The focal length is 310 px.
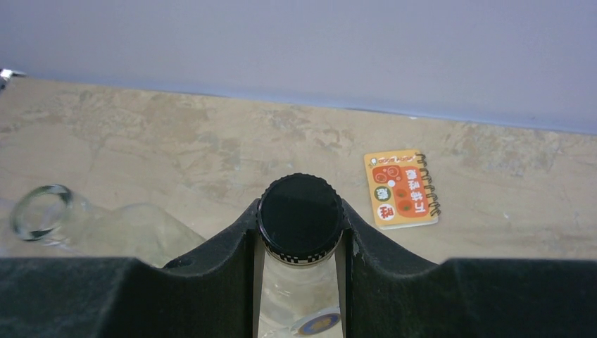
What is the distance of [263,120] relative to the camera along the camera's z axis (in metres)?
0.477

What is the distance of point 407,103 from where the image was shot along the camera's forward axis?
45.6 cm

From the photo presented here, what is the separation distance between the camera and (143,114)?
49.2cm

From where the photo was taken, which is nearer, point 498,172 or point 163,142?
point 498,172

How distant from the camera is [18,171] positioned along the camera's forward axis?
17.91 inches

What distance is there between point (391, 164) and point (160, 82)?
0.391m

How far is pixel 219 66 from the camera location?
0.447 m

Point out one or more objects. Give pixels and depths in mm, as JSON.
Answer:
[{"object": "small orange notebook", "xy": [401, 189], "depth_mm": 409}, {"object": "black screw cap", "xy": [300, 215], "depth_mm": 102}]

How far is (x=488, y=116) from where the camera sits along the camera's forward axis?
454 millimetres

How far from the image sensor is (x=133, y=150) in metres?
0.463

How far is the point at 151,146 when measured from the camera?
1.526 ft

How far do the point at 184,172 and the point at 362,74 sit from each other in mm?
288

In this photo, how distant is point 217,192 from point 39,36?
1.172 ft

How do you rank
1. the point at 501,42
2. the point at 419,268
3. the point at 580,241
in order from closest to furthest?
the point at 419,268, the point at 501,42, the point at 580,241

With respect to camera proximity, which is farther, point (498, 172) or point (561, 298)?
point (498, 172)

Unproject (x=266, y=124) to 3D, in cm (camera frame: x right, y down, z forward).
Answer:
(-5.8, -7.6, 47.3)

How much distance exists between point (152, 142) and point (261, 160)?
0.175 metres

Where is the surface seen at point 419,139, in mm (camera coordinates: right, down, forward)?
(171, -51, 451)
